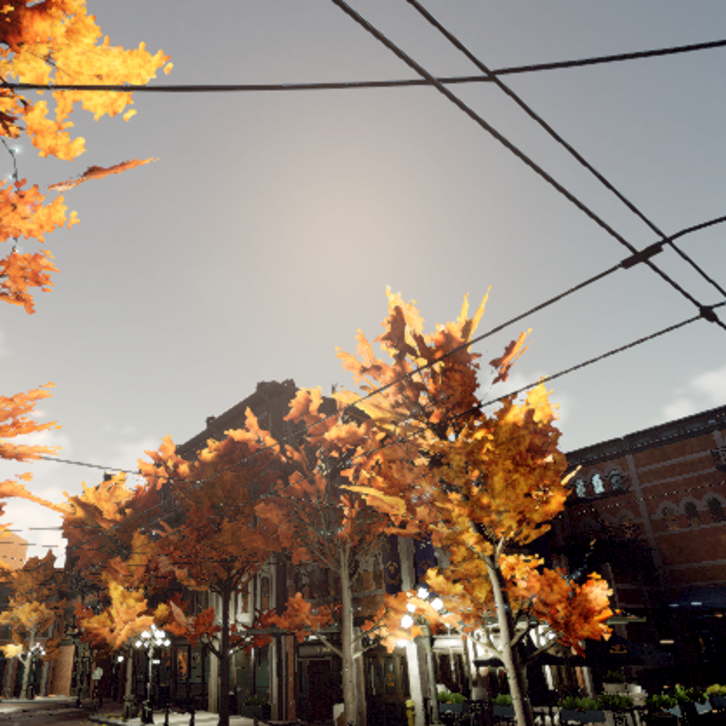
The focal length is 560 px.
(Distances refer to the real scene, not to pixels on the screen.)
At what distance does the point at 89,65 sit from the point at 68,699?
4088 cm

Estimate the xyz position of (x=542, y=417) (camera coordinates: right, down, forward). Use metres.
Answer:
(3.62, 1.23, 11.90)

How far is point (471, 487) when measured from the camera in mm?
11662

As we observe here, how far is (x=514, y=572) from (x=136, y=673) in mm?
27881

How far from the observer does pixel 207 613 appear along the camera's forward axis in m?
16.6

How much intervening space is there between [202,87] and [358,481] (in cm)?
1448

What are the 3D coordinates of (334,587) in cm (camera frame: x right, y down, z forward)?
(-116, 870, 2037)

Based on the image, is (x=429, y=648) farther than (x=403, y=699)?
No

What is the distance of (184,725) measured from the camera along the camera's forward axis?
1890 centimetres

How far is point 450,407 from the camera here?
12475mm

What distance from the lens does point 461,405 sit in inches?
476

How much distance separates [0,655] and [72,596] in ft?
24.2

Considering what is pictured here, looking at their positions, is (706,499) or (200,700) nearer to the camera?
(200,700)

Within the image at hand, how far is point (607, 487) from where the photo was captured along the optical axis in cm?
3106

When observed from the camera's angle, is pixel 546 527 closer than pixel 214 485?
Yes

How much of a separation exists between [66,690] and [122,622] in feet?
71.1

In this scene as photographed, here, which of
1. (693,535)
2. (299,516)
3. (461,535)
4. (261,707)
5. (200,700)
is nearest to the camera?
(461,535)

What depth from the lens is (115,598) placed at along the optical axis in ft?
72.8

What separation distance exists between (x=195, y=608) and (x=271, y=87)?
2896 cm

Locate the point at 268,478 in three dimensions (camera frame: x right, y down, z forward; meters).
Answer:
(-3.70, 4.53, 20.62)

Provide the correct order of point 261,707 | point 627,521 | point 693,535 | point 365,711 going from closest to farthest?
point 365,711
point 261,707
point 693,535
point 627,521

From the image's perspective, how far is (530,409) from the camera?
1131 centimetres

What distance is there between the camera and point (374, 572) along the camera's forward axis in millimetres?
19162
